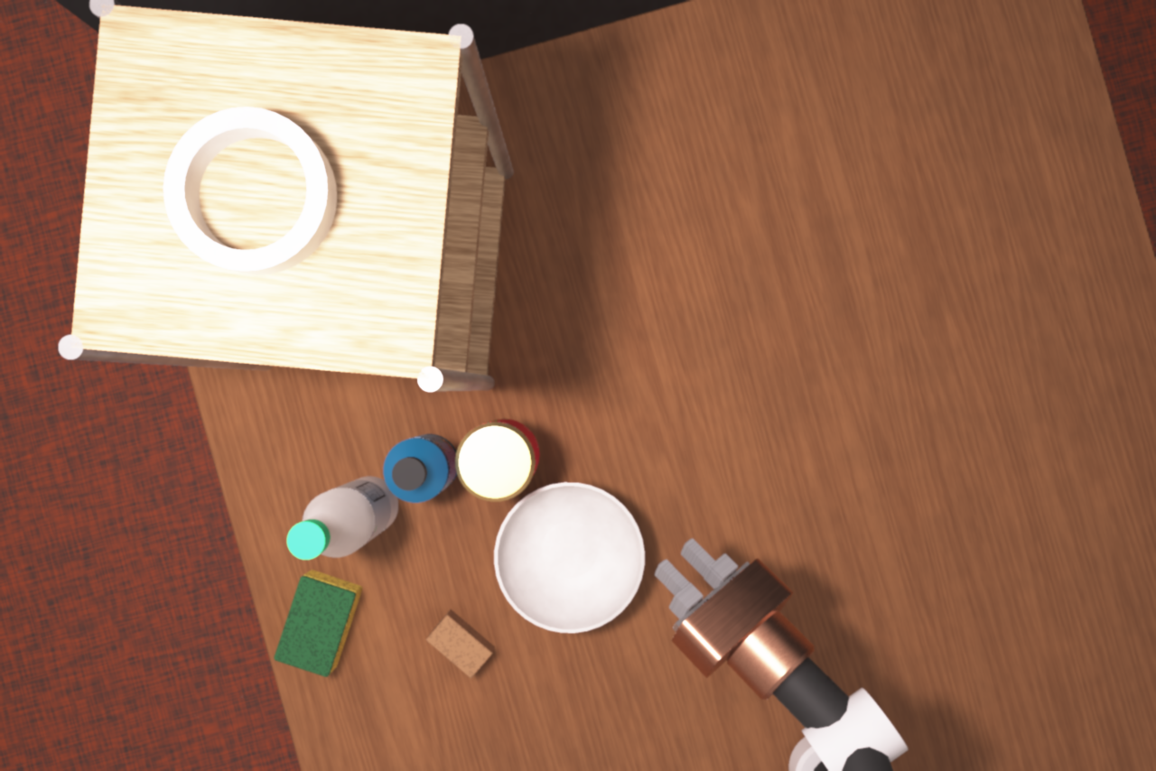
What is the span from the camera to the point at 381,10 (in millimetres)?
1169

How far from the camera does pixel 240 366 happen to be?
897 millimetres

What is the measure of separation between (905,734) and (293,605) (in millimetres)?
642

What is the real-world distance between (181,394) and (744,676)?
131.0 centimetres

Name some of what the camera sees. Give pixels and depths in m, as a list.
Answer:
- bowl (569,557): 0.983 m
- box (461,644): 0.959 m

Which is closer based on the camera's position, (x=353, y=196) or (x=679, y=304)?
(x=353, y=196)

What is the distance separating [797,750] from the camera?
0.973m

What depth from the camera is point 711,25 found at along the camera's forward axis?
98.9 cm

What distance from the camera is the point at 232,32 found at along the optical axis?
0.608 metres

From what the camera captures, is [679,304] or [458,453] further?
[679,304]

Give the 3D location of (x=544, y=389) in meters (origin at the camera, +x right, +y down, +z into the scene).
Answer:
(-0.035, 0.004, 0.987)

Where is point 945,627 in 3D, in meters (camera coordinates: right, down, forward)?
(0.381, 0.252, 0.987)

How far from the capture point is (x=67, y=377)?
5.749 ft

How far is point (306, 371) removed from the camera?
0.987 m

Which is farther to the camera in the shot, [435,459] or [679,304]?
[679,304]

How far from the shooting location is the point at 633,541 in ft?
3.133

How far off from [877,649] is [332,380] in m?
0.631

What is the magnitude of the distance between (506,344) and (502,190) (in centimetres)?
15.7
